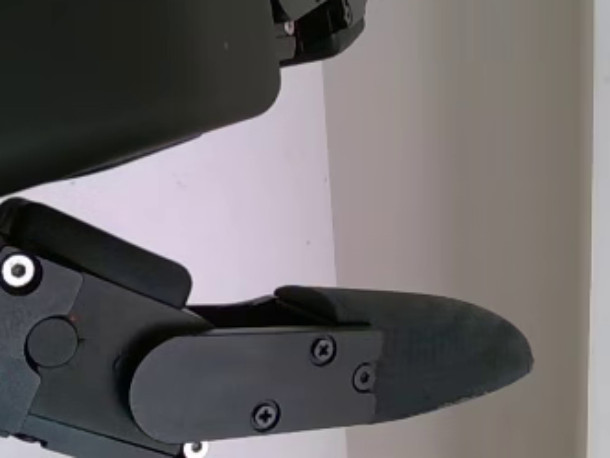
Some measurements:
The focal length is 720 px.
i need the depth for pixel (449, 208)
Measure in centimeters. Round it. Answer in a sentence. Looking through the camera, pixel (449, 208) is about 57 centimeters away.
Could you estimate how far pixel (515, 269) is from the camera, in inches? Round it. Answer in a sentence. From the lens, pixel (515, 269) is about 22 inches away.
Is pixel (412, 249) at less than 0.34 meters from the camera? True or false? false
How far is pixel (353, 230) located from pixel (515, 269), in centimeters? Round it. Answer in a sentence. The actual distance between pixel (353, 230) and pixel (515, 269) is close to 13 centimeters.
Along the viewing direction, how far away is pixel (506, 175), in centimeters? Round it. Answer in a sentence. Looking through the camera, pixel (506, 175) is about 55 centimeters away.
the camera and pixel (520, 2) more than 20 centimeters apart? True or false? true
